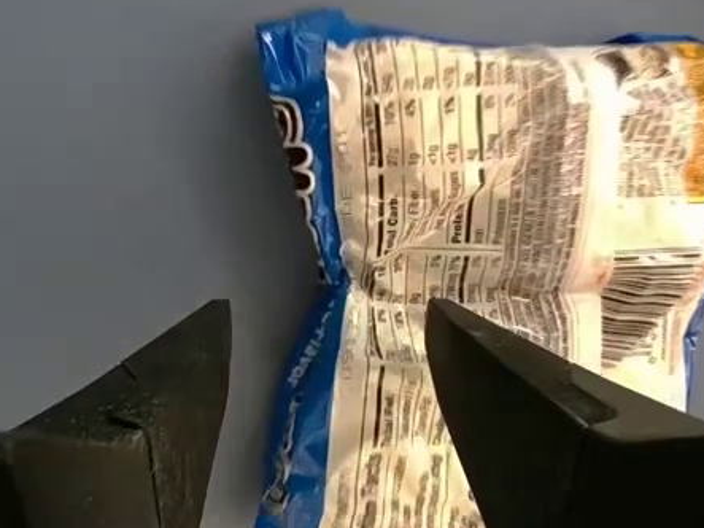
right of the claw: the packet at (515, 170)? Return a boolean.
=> True
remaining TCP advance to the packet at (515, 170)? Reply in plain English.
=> Projected onto the approach axis, the distance from the fingertips to the packet at (515, 170) comes to 15 millimeters.
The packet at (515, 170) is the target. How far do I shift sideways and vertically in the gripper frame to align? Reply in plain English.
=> In the gripper's frame, pointing the fingers straight at the packet at (515, 170) calls for a shift of 38 millimeters right and 31 millimeters up.
